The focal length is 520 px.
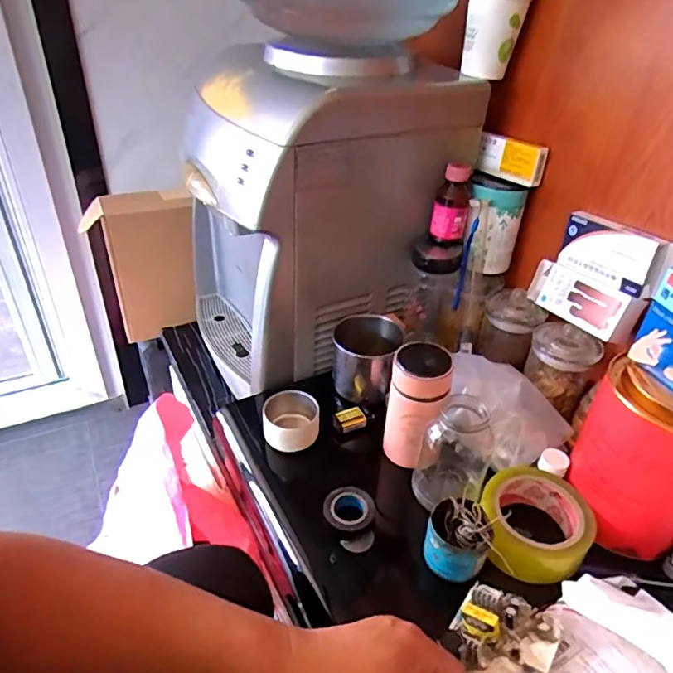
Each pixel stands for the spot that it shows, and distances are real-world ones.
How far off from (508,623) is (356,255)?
431mm

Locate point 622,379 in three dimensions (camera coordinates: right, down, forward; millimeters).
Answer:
(270, 40, 493)

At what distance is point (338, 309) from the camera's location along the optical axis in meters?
0.700

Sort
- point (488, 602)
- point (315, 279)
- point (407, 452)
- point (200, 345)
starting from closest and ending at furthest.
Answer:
point (488, 602) < point (407, 452) < point (315, 279) < point (200, 345)

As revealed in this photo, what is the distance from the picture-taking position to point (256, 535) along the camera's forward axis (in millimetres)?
660

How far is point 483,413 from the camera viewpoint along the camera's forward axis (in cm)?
51.0

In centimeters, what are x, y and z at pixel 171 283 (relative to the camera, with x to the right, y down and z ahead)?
(-32.4, -10.5, 102.2)

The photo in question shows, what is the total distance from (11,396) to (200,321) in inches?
25.02

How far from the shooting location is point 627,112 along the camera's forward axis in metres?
0.532

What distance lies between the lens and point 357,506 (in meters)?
0.554

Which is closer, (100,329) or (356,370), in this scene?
(356,370)

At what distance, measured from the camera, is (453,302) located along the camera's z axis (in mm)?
693

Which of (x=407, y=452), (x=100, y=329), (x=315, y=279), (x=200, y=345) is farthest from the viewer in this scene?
(x=100, y=329)

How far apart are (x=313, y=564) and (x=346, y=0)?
0.783 meters

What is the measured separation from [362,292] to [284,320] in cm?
11.3

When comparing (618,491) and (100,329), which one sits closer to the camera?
(618,491)

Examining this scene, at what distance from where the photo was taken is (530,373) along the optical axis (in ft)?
2.139

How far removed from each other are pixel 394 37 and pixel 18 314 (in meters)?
1.054

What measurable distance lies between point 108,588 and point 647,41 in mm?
658

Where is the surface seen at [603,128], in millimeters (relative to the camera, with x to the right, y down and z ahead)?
(288, -224, 561)

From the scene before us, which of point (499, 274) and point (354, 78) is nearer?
point (354, 78)

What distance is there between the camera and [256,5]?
0.594 meters

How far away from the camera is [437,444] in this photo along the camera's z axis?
0.531 meters
